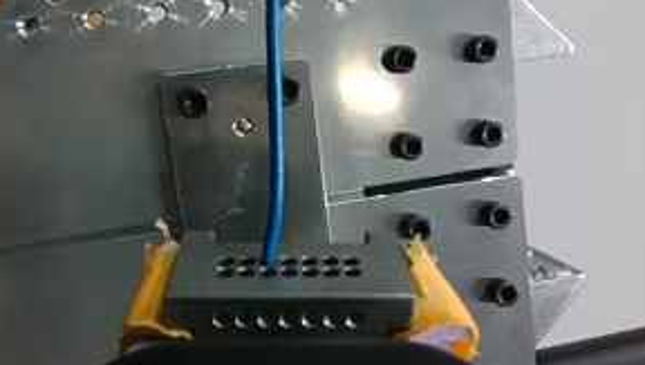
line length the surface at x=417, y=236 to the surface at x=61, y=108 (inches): 5.1
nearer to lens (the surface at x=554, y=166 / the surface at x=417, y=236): surface at x=417, y=236
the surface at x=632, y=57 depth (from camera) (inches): 11.6
